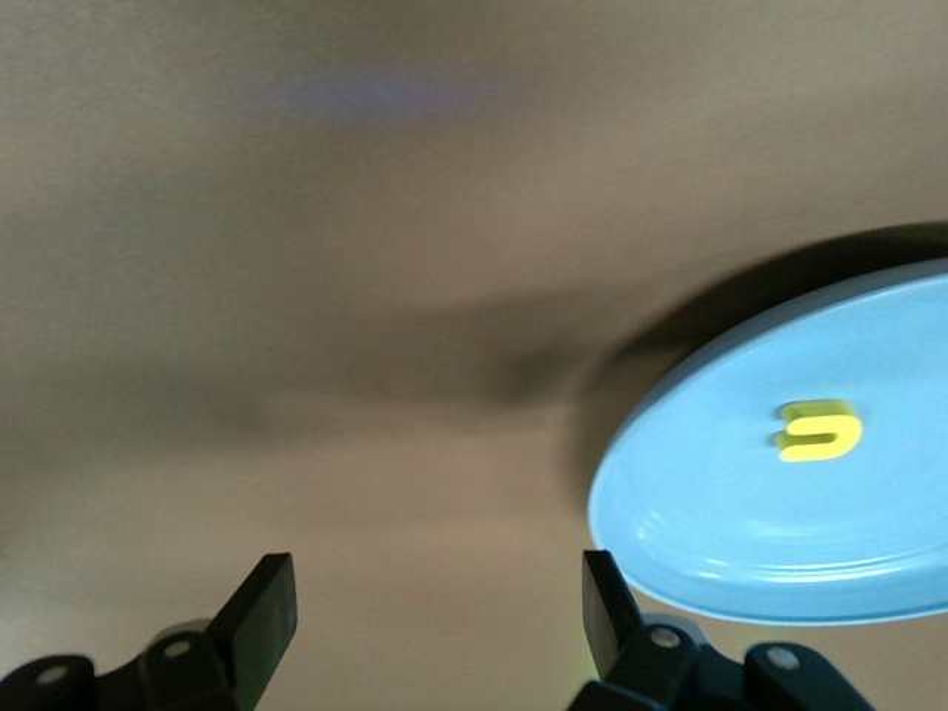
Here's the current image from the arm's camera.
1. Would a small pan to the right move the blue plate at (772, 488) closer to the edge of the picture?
no
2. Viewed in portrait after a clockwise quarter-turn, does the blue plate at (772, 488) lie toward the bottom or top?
bottom
